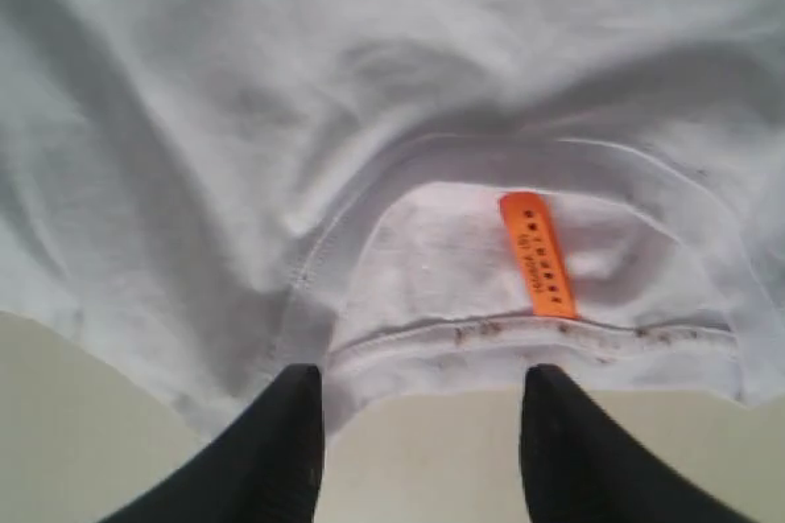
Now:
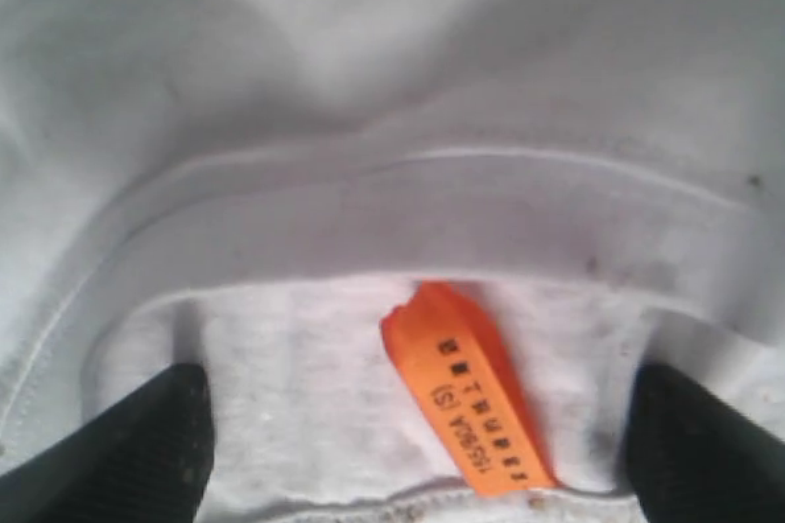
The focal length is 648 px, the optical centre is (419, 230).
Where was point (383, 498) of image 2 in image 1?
[483, 316]
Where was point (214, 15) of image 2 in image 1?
[463, 64]
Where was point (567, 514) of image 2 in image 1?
[580, 336]
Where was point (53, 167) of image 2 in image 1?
[368, 122]
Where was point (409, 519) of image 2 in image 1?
[496, 330]
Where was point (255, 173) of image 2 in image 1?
[466, 138]
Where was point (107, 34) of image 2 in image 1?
[412, 65]
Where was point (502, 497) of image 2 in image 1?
[545, 322]
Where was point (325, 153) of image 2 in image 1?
[500, 133]
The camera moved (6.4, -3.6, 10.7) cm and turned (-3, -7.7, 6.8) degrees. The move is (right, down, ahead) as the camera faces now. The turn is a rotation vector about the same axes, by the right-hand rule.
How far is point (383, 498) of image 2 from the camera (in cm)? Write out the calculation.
Match in image 1: (483, 316)
Lens distortion: small
Corrected for the turn = (483, 316) rotated by (3, 7.7, -6.8) degrees = (580, 270)
Shift in y = 270 - 498 = -228 px
Pixels from centre = 270 - 230 = 40 px
Depth = (focal length × move down - pixels from centre × move ahead) / shift = (648 × (-3.6) - 40 × 10.7) / (-228) = (-2332.8 - 428) / (-228) = -2760.8 / (-228) = 12.1 cm
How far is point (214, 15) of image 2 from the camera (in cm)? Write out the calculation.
Match in image 1: (463, 64)
Lens distortion: small
Corrected for the turn = (463, 64) rotated by (3, 7.7, -6.8) degrees = (530, 15)
Shift in x = 530 - 214 = 316 px
Pixels from centre = 530 - 419 = 111 px
Depth = (focal length × move right - pixels from centre × move ahead) / shift = (648 × 6.4 - 111 × 10.7) / 316 = (4147.2 - 1187.7) / 316 = 2959.5 / 316 = 9.4 cm
